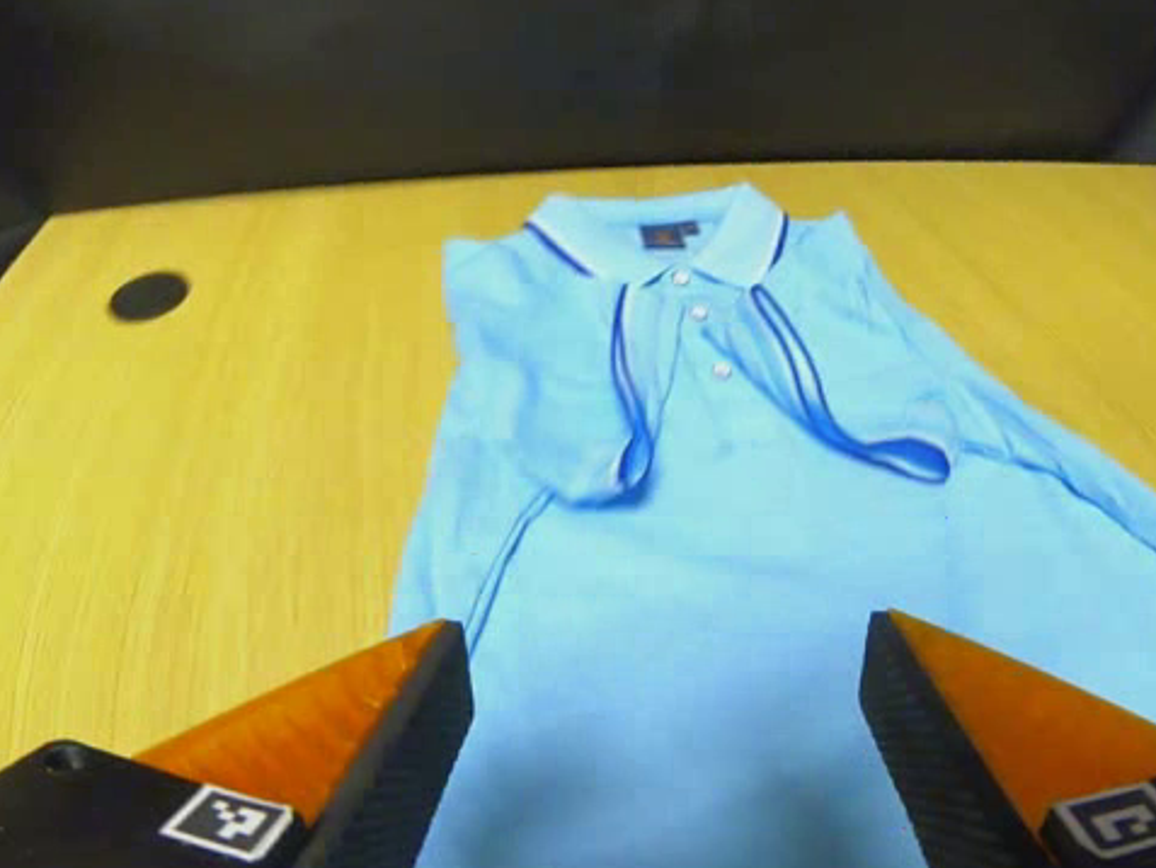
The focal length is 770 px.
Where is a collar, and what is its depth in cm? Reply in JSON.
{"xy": [592, 226], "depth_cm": 44.0}
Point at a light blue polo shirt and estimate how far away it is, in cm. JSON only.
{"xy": [742, 469], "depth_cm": 30.5}
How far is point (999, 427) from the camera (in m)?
0.323
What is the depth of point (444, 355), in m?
0.354
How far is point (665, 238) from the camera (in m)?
0.444
